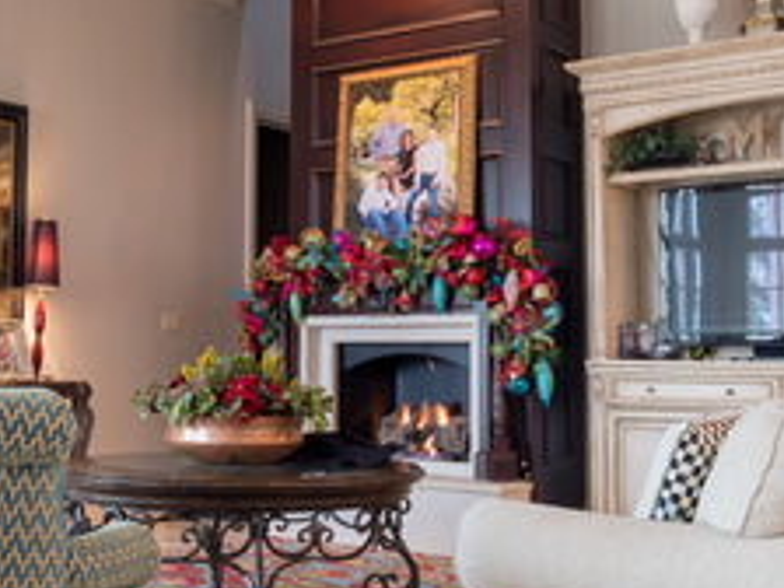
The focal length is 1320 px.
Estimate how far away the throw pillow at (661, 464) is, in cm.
272.1
